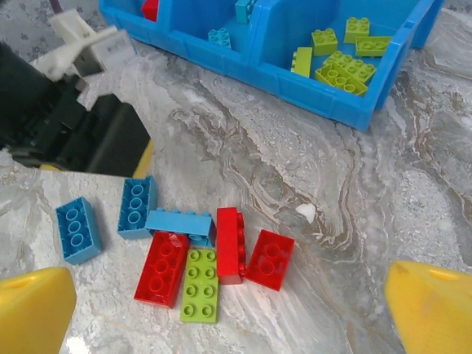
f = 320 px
**If a printed copy of the photo were rotated by 180 degrees once, where would the lime brick at (324, 39) be, left or right?
1. left 2. right**
1. left

**Scanning the image from left to right, would you reach the light blue brick at (140, 192) after or before the gripper?
1. after 2. before**
2. before

**After a horizontal flip of the image, would the lime brick at (324, 39) sit on the left side of the light blue brick at (140, 192)?
1. yes 2. no**
1. yes

